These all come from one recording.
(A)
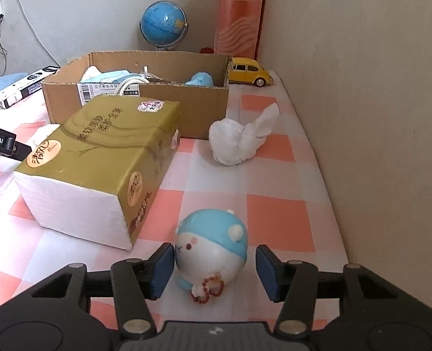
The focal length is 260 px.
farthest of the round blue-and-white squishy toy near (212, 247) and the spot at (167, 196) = The spot at (167, 196)
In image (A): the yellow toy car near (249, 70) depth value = 44 cm
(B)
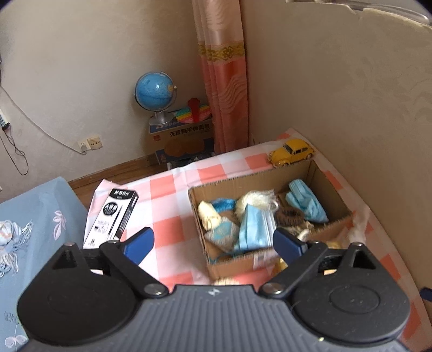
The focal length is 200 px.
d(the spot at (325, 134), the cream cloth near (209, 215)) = 34 cm
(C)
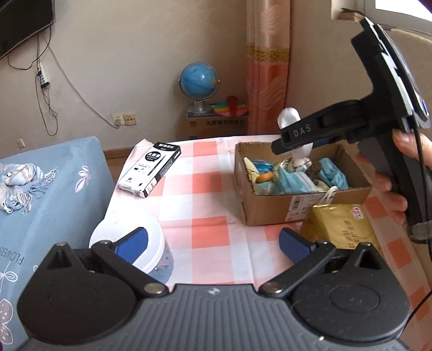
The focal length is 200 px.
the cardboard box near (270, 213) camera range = 28 cm
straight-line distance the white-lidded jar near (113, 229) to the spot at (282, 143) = 22 cm
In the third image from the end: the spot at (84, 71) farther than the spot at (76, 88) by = 9 cm
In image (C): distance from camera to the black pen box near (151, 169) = 39 cm
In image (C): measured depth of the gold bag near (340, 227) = 22 cm
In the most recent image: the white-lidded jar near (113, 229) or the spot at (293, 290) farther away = The white-lidded jar near (113, 229)
